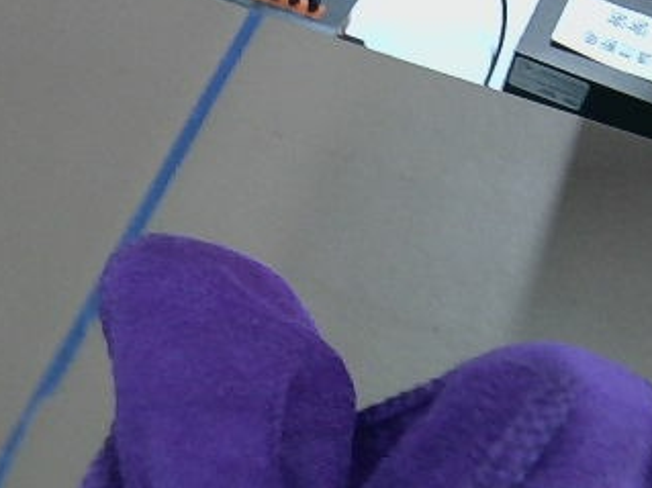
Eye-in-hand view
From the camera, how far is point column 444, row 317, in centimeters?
About 50.2 centimeters.

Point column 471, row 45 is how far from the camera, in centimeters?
It's roughly 70.3 centimeters from the lens.

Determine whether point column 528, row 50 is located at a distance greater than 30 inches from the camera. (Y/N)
N

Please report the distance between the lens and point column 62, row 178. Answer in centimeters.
Somewhere near 53.4 centimeters.

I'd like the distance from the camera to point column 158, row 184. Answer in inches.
Depth: 21.0 inches.

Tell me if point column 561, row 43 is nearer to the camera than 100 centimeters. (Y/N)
Y

